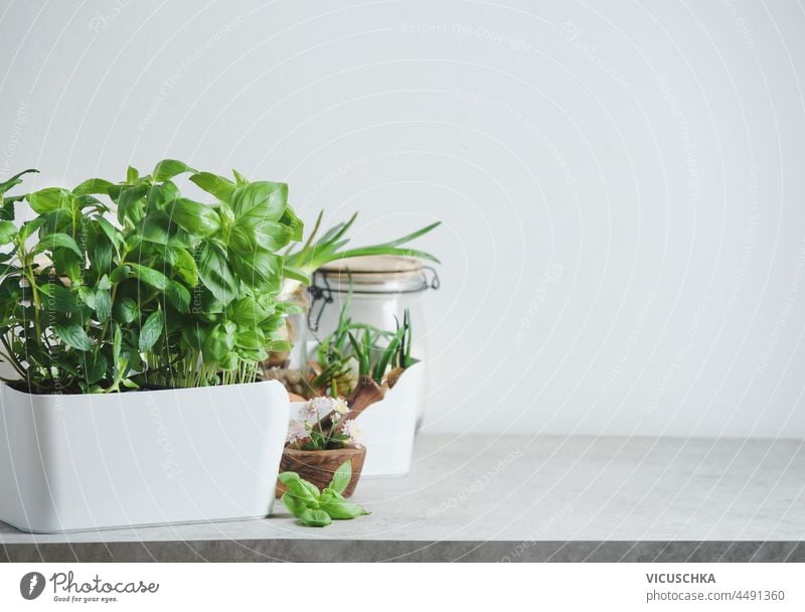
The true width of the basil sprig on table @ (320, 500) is 0.08 m.
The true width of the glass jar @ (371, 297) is 0.11 m.
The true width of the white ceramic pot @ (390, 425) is 0.12 m.
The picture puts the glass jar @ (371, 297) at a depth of 1.56 m.
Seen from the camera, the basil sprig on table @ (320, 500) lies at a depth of 1.31 m.
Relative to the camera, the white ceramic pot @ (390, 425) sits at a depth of 1.46 m.
